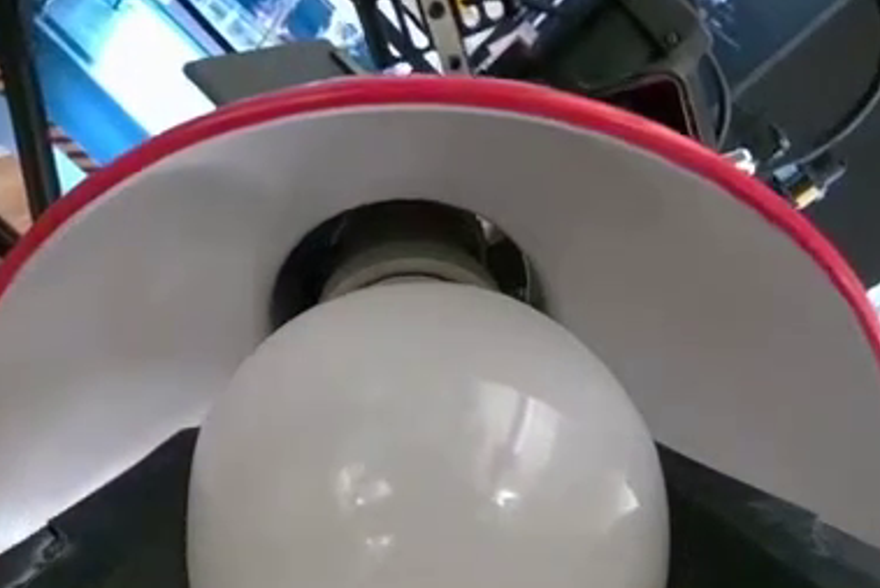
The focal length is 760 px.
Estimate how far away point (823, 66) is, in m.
2.811
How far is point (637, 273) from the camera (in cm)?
11.9
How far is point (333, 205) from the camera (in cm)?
11.9
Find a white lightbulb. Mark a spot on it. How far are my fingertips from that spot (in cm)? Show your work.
Where the fingertips would meet: pixel (414, 462), depth ≈ 10.9 cm
White lightbulb: pixel (433, 519), depth ≈ 7.5 cm
Ahead = object depth − fingertip depth = 7.5 − 10.9 = -3.4 cm
Right of the fingertips ≈ -0.1 cm
Down from the fingertips ≈ 0.0 cm
Distance = √(ahead² + right² + down²) = √((-3.4)² + (-0.1)² + 0.0²) = 3.4 cm
